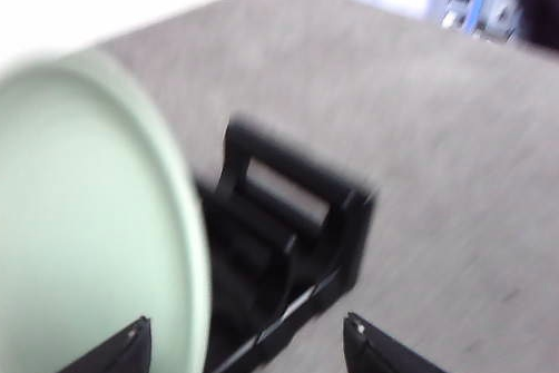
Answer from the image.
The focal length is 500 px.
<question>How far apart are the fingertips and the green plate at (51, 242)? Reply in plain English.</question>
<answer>About 13.8 cm.</answer>
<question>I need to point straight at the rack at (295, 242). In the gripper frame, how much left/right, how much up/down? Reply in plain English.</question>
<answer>It's 2.5 cm right and 2.8 cm down.</answer>
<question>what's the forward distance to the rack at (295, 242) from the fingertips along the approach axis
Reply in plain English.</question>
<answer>I'd say 13.4 cm.</answer>
